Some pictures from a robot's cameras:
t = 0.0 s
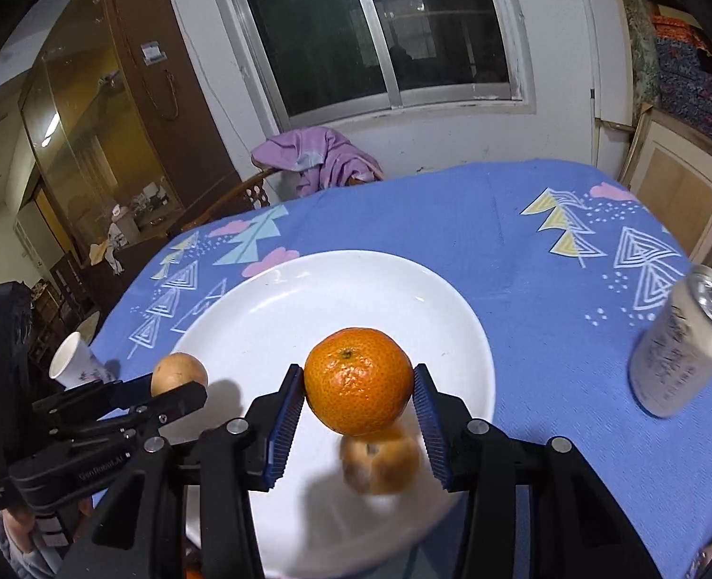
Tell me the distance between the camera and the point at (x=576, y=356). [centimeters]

16.3

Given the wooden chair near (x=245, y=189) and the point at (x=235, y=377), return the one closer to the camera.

point at (x=235, y=377)

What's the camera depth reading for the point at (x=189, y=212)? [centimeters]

98.1

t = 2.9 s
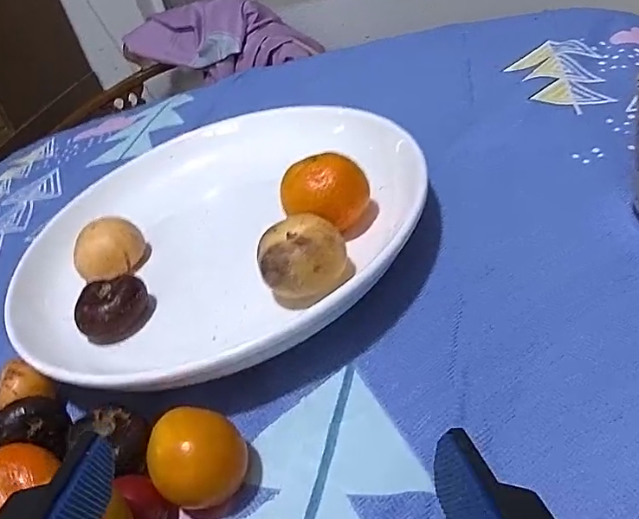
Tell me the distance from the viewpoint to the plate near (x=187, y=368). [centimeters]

19.7

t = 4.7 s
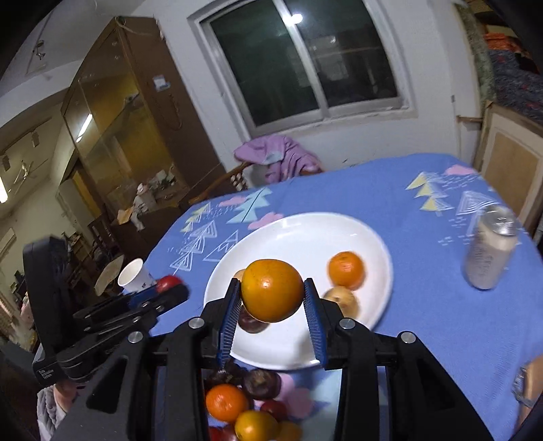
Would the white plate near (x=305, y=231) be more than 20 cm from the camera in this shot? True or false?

true

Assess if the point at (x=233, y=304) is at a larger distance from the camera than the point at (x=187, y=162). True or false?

false

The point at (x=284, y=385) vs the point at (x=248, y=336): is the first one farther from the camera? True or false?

false

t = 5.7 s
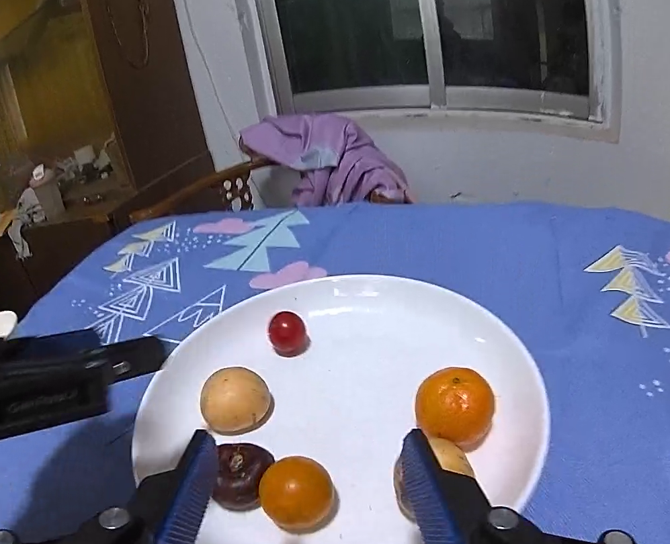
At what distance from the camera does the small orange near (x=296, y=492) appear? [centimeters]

18.0

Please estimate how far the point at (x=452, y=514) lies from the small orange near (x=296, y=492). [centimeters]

12.5

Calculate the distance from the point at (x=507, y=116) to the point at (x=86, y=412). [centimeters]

133.6

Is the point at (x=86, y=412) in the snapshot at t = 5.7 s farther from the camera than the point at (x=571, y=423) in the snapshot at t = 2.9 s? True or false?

false

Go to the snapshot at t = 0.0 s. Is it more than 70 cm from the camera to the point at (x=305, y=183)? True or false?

true

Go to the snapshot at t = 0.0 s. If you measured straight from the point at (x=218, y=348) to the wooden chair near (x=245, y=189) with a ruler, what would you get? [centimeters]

93.2

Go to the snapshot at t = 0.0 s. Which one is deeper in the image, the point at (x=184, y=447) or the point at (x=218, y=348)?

point at (x=218, y=348)

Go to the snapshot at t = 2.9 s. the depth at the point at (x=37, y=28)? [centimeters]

119.9

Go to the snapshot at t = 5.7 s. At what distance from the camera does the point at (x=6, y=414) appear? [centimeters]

10.1

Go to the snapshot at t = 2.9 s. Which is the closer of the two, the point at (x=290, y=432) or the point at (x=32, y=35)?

point at (x=290, y=432)

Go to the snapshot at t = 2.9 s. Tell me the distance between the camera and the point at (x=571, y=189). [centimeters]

28.3

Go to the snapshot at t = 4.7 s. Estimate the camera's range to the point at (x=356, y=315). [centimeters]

20.5

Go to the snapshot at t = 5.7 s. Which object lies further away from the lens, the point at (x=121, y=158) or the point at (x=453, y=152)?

point at (x=453, y=152)

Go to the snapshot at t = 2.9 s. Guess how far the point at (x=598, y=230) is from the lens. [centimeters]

25.4

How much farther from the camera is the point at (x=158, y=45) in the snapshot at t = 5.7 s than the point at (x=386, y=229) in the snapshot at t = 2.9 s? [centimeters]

83.4

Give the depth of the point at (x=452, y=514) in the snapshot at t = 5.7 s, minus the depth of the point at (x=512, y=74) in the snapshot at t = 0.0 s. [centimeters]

-75.9

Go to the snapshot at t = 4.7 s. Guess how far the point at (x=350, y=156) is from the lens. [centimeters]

119.2

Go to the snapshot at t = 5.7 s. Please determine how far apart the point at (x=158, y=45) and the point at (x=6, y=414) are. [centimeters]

135.7

